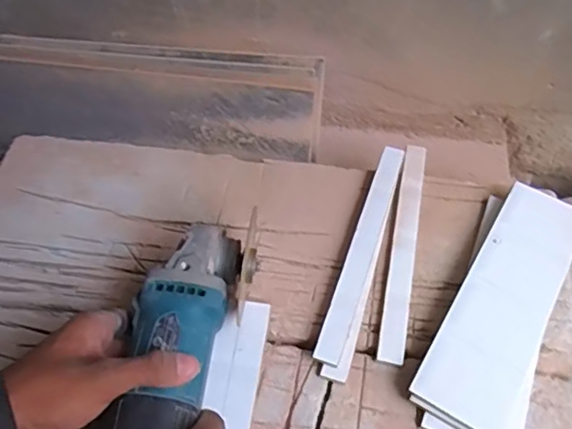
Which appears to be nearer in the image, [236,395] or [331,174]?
[236,395]

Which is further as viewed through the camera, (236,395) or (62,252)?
(62,252)

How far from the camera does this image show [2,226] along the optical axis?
55.8cm

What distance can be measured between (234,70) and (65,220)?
24.4 cm

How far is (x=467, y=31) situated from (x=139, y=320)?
17.15 inches

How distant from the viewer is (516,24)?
57.6 centimetres

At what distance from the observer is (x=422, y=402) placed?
450mm

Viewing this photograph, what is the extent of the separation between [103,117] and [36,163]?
3.92 inches

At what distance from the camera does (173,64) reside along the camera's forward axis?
25.26 inches

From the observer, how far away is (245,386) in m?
0.466

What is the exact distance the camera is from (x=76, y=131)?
0.659 metres

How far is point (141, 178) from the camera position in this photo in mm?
593

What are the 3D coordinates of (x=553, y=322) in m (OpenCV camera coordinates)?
(0.239, 0.096, 0.507)

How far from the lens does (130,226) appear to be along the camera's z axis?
0.561m

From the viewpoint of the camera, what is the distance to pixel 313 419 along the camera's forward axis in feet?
1.512

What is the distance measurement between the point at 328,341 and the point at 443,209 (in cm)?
19.2

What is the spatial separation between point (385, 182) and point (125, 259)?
268 millimetres

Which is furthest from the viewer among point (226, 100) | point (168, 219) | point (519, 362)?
point (226, 100)

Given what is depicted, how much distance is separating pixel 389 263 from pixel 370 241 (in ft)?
0.092

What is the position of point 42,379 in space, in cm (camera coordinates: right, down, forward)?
(-15.3, 10.3, 35.3)

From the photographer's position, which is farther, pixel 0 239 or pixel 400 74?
pixel 400 74

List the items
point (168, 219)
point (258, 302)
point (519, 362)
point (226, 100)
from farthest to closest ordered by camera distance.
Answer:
1. point (226, 100)
2. point (168, 219)
3. point (258, 302)
4. point (519, 362)

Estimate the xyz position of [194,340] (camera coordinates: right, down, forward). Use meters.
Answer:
(-0.068, 0.093, 0.418)
